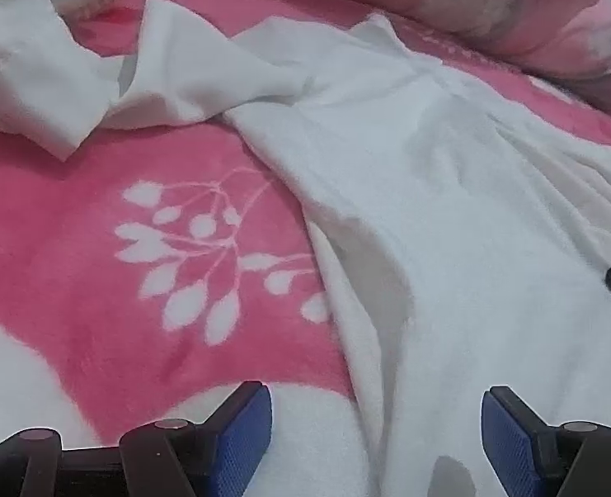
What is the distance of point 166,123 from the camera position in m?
0.272

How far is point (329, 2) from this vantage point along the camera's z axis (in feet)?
2.086

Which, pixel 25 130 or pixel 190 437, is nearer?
pixel 190 437

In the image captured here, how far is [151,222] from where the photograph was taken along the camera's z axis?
21.7 centimetres

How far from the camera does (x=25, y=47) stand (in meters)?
0.204

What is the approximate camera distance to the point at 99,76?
233mm

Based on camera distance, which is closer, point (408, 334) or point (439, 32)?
point (408, 334)

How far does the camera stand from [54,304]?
0.167 metres

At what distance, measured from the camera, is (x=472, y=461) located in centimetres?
16.4

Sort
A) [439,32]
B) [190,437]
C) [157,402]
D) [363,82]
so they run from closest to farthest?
[190,437] < [157,402] < [363,82] < [439,32]

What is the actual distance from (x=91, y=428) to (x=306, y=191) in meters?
0.151

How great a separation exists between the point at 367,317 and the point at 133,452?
0.420ft

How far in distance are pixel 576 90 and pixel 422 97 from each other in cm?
57.8

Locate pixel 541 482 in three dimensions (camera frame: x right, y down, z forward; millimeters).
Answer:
(38, 39, 91)

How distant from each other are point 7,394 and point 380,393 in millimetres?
106

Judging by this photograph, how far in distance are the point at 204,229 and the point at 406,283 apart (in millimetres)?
76

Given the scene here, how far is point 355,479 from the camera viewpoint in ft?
0.505

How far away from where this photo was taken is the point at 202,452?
98 mm

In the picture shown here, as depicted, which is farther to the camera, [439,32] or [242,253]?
[439,32]

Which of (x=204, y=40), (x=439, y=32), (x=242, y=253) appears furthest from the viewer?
(x=439, y=32)

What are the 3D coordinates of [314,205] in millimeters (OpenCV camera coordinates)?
(4, -18, 258)

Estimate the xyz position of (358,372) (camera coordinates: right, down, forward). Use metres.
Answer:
(0.016, 0.038, 0.184)

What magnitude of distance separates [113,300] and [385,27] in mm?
428
